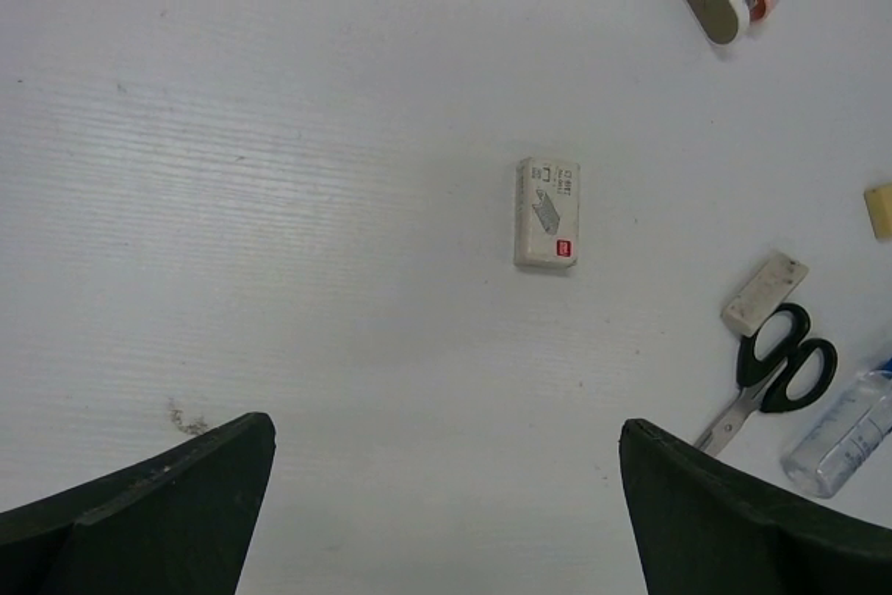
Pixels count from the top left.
> the beige eraser located at 889,202 less than 20 centimetres from the end effector fingertips
No
